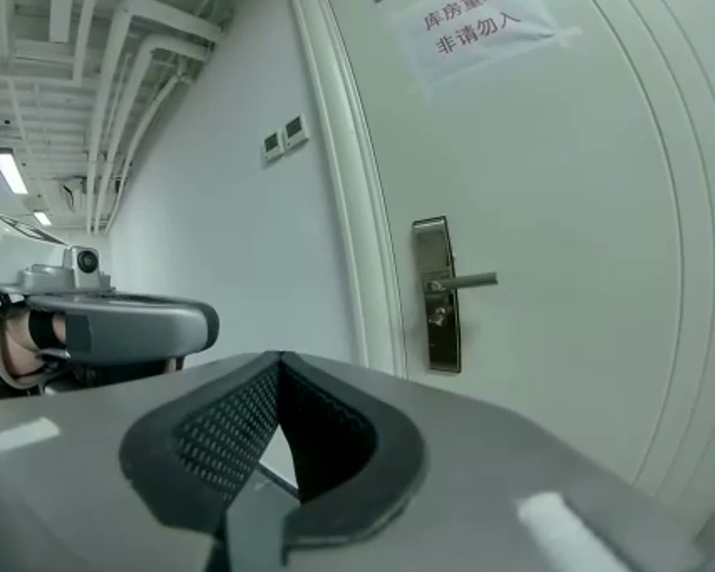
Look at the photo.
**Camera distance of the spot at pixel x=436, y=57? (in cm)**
41.6 cm.

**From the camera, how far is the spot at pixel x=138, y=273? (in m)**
2.058 m.

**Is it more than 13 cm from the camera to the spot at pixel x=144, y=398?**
Nope.

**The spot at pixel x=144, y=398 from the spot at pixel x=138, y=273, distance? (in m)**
2.990 m.

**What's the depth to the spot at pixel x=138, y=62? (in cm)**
60.9 cm.

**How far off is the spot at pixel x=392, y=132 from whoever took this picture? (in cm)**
52.0 cm.

